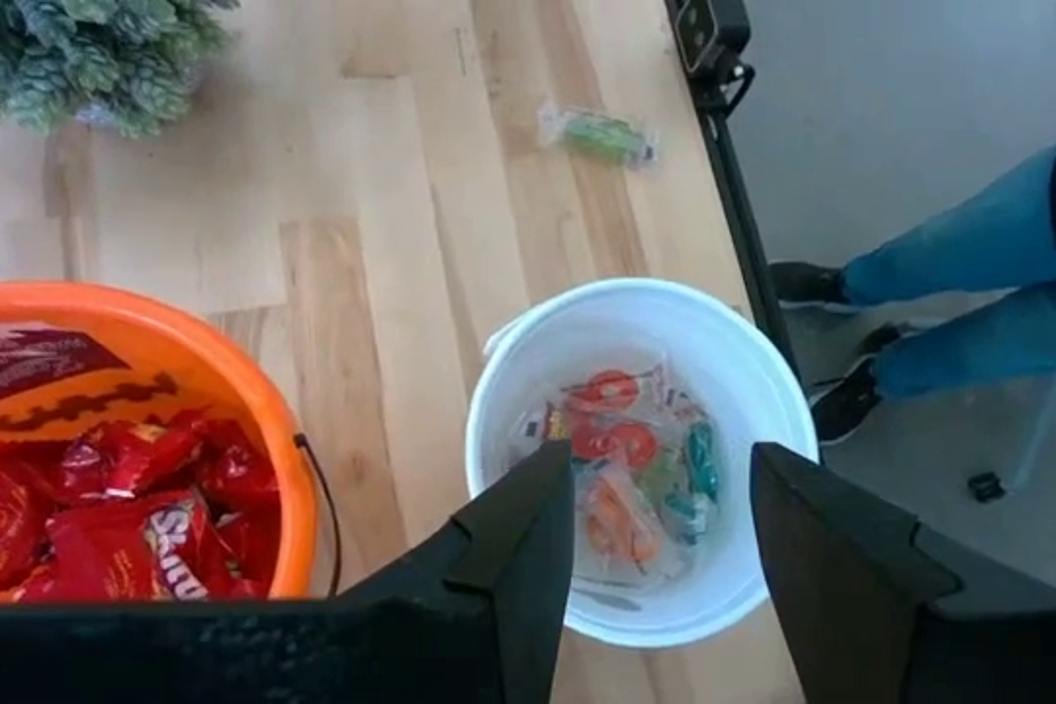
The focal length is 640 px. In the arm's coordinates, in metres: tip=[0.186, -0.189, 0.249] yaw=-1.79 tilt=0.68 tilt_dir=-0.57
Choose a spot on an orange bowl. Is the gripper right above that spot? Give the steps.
Orange bowl: pixel (196, 360)
Spot straight below the gripper: (504, 520)
Gap right in the image: about -0.122 m
Gap up in the image: about 0.049 m
Image right, in the arm's axes = (cos(yaw), sin(yaw)) = (cos(-1.79), sin(-1.79)) = (-0.217, -0.976)
Image up, in the arm's axes = (-sin(yaw), cos(yaw)) = (0.976, -0.217)
Move = gap right * image right + gap up * image up = -0.122 * (-0.217, -0.976) + 0.049 * (0.976, -0.217) = (0.074, 0.108) m
Goal = tip + move = (0.186, -0.189) + (0.074, 0.108) = (0.260, -0.081) m
Distance to move = sqrt(0.074^2 + 0.108^2) = 0.131 m
Lined up (within 0.02 m)? 0.131 >= 0.02, so no
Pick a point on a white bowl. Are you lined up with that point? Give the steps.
White bowl: pixel (515, 382)
Spot straight below the gripper: (504, 520)
Gap right in the image: about -0.007 m
Gap up in the image: about 0.055 m
Image right, in the arm's axes = (cos(yaw), sin(yaw)) = (cos(-1.79), sin(-1.79)) = (-0.217, -0.976)
Image up, in the arm's axes = (-sin(yaw), cos(yaw)) = (0.976, -0.217)
Move = gap right * image right + gap up * image up = -0.007 * (-0.217, -0.976) + 0.055 * (0.976, -0.217) = (0.055, -0.005) m
Goal = tip + move = (0.186, -0.189) + (0.055, -0.005) = (0.241, -0.194) m
Distance to move = sqrt(0.055^2 + (-0.005)^2) = 0.055 m
Lined up (within 0.02 m)? 0.055 >= 0.02, so no
